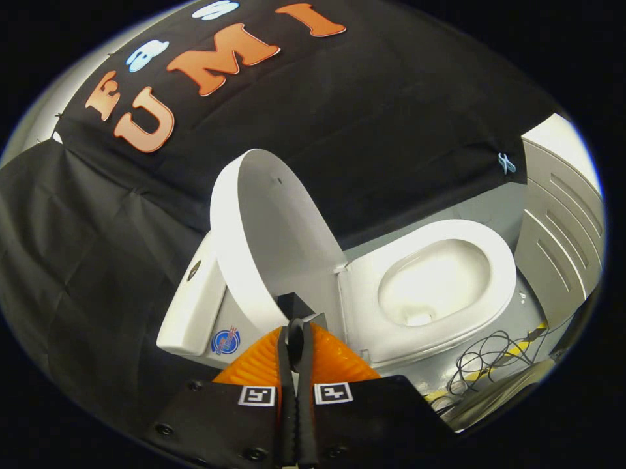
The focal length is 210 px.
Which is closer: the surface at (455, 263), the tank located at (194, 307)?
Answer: The closer one is the tank located at (194, 307).
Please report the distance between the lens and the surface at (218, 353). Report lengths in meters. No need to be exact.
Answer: Around 0.25 m.
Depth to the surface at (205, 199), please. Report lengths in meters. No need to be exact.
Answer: Approximately 1.02 m.
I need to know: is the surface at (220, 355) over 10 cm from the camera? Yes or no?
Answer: Yes
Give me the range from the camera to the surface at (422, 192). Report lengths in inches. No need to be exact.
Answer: Its depth is about 41 in.
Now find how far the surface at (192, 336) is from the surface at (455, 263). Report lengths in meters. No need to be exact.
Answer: Roughly 0.57 m.
